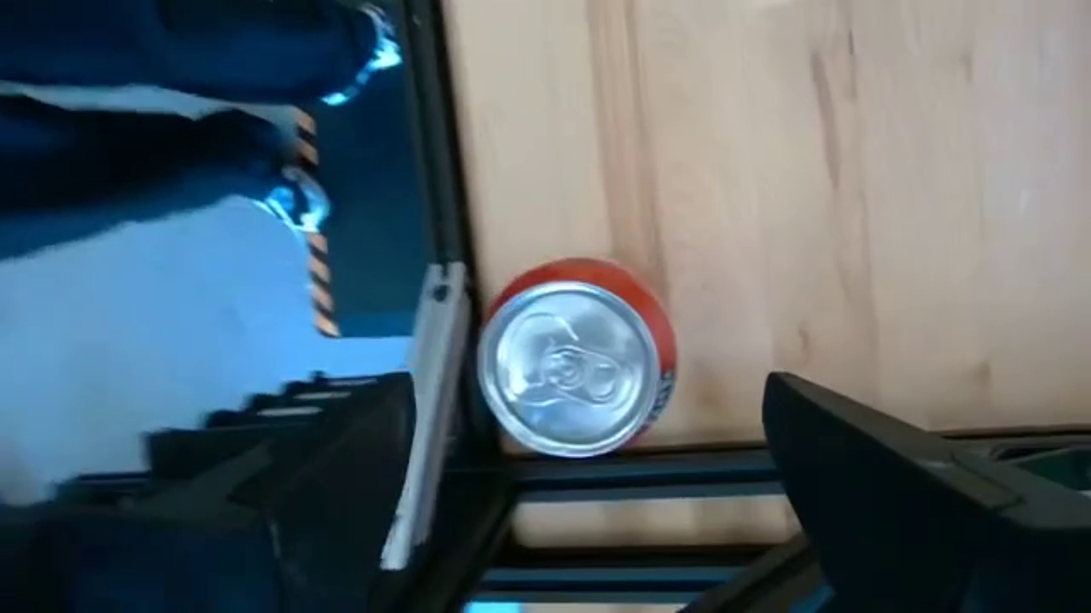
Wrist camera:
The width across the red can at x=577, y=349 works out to 6.1 centimeters.
